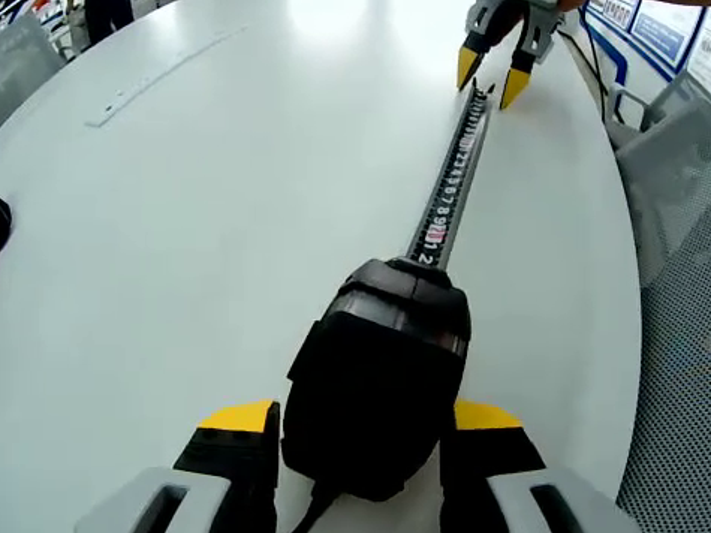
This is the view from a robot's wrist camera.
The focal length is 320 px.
How much further away from here is the surface at x=467, y=63 than the surface at x=521, y=482, in centimetres? Roughly is fine. Write numbers in words. twenty-two centimetres
Let me know the depth of the black tape measure case seen at x=379, y=369. [centimetres] Roughly is fine. Write numbers in words. seven centimetres
is the surface at x=367, y=316 nearer to camera compared to the surface at x=166, y=80 yes
How distant is the surface at x=166, y=80 from the surface at x=367, y=316, in centimetres? Roughly is fine. Write numbers in words. forty-four centimetres
Distance from camera to the surface at x=285, y=253 minus distance to the surface at x=270, y=433: what is it, in centimetres? Roughly is fine. Write numbers in words. ten centimetres
From this vantage point, how far off is the surface at x=553, y=343, in centimetres? Roughly is fine. Write numbers in words. seventeen centimetres
